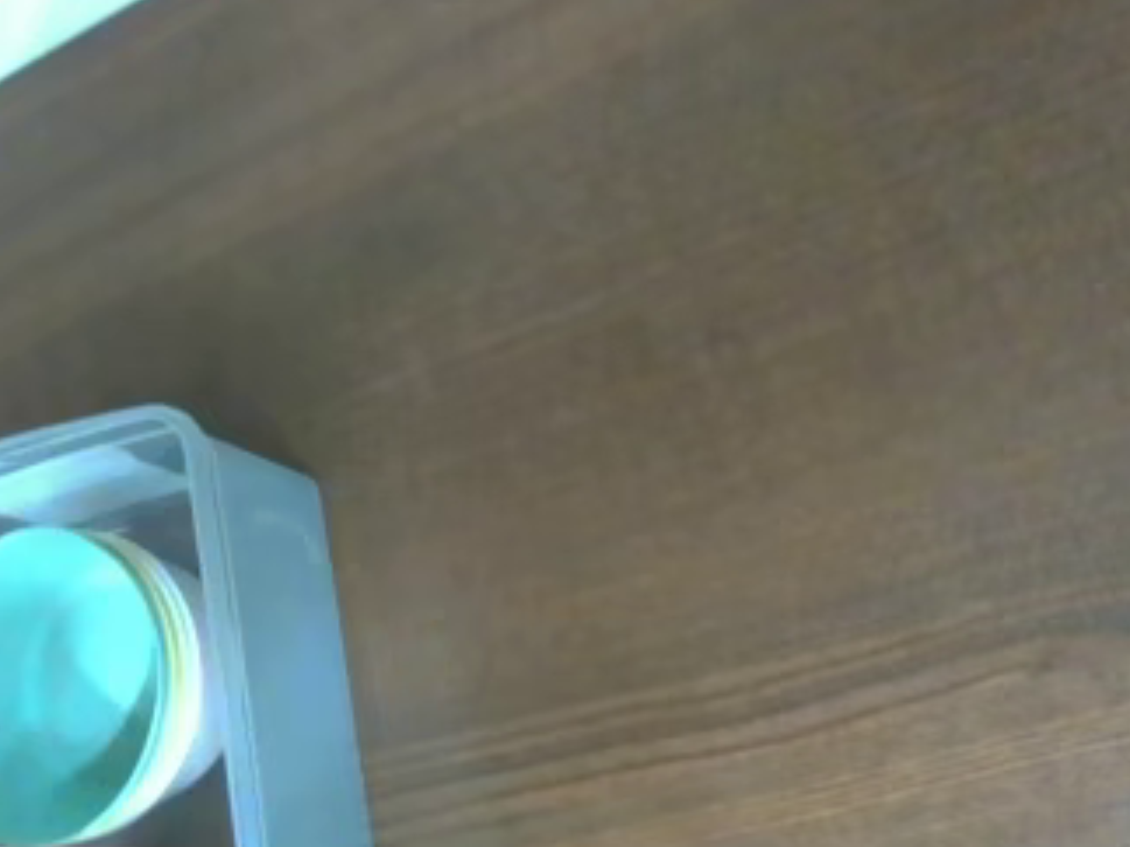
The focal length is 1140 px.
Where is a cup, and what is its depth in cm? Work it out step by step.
Position in the image: (71, 726)
Endpoints: (68, 530), (68, 841)
Size in pixels = 841 - 530 = 311 px
True size ~ 11.7 cm
Depth = focal length * true size / size in pixels = 1140 * 11.7 / 311 = 42.9 cm
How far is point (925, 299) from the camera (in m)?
0.402
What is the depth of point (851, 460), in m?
0.402
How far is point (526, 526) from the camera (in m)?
0.442
